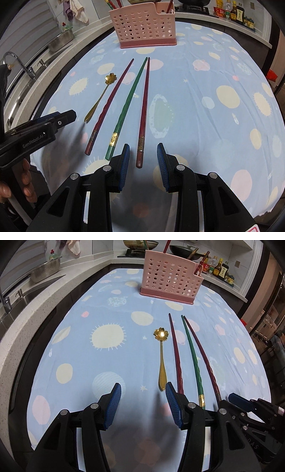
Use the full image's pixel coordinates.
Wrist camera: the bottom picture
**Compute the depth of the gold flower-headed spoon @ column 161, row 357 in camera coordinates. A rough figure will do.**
~18cm

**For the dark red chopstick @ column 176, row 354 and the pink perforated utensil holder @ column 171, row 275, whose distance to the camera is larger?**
The pink perforated utensil holder

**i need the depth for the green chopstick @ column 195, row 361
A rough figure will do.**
~18cm

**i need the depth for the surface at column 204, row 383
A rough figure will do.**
~16cm

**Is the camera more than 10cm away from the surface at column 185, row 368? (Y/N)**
Y

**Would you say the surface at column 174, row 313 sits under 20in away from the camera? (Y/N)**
Y

